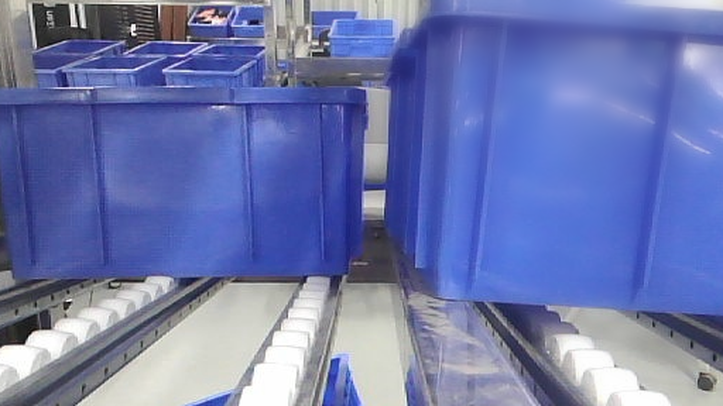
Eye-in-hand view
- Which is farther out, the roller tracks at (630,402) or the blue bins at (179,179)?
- the blue bins
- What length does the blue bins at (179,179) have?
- 320 millimeters
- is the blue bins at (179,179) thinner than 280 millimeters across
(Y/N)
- Y
